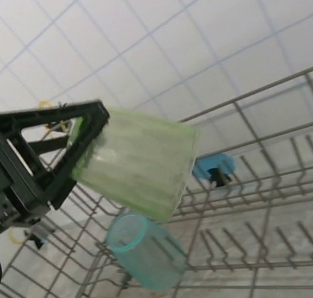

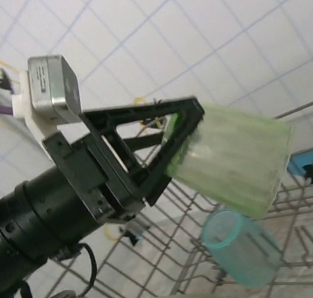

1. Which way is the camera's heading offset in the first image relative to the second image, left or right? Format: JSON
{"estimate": "right"}
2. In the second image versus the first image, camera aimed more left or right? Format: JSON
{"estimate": "left"}
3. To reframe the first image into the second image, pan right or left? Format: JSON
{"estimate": "left"}
